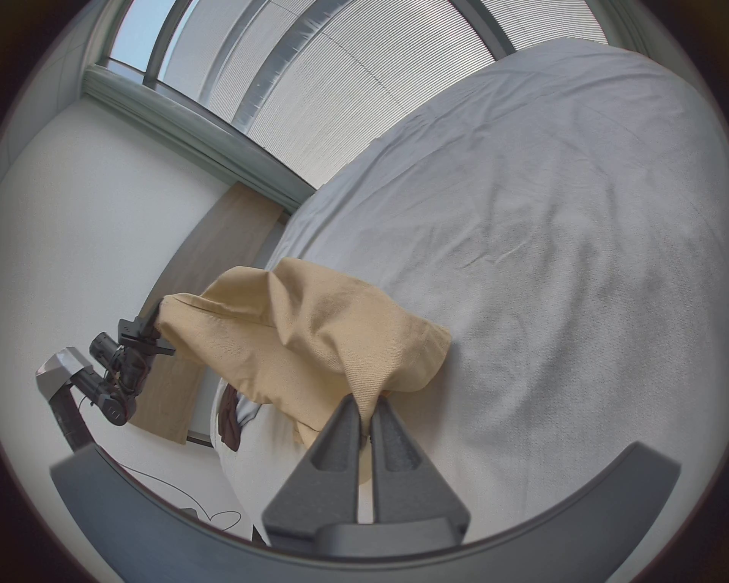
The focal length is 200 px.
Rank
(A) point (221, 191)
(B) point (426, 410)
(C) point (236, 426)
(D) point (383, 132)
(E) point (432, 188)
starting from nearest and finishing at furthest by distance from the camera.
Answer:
(B) point (426, 410)
(E) point (432, 188)
(C) point (236, 426)
(D) point (383, 132)
(A) point (221, 191)

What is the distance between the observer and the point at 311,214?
0.858 m

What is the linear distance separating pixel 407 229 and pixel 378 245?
58 mm

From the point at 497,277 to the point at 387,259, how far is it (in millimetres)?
160

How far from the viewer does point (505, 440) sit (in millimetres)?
96

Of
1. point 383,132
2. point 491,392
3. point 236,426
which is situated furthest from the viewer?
point 383,132

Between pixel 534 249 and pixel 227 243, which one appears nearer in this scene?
pixel 534 249

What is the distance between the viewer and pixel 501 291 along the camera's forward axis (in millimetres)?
147

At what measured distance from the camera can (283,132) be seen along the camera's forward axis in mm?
938

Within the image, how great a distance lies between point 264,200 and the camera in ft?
3.963

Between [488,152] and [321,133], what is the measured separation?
1096 mm

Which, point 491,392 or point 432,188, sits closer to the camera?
point 491,392

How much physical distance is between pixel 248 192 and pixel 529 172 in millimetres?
1488

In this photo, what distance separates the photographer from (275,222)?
1221 mm

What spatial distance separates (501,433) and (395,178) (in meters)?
0.466

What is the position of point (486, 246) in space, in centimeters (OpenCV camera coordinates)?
(12.3, -4.6, 17.5)

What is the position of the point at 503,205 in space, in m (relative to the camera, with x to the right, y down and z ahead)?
(0.153, -0.095, 0.177)

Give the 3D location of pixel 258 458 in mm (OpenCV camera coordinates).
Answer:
(-213, 334, 289)

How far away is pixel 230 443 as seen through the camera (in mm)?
357

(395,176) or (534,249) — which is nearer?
(534,249)

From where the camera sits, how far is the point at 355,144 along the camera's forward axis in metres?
0.977

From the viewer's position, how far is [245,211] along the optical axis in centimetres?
109.0

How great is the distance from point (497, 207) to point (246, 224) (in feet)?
4.253
